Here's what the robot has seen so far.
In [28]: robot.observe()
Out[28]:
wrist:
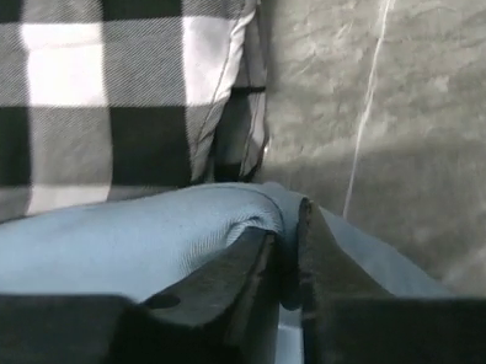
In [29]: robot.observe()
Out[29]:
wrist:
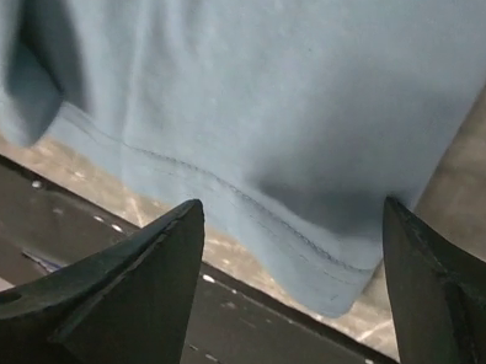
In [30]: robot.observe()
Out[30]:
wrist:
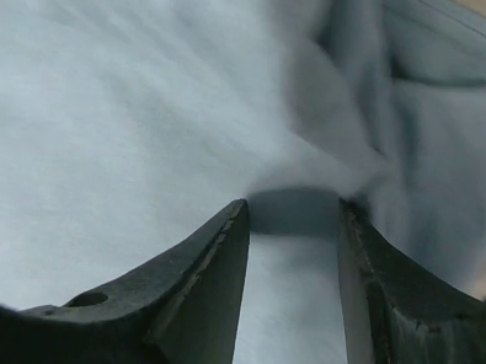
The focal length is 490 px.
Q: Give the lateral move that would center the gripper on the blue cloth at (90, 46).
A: Roughly 6.6 centimeters to the left.
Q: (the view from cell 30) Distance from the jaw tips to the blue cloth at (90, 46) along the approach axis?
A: 4.5 centimeters or so.
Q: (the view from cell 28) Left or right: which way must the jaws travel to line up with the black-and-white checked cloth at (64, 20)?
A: left
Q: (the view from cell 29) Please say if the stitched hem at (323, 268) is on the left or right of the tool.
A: For the stitched hem at (323, 268), it's right.
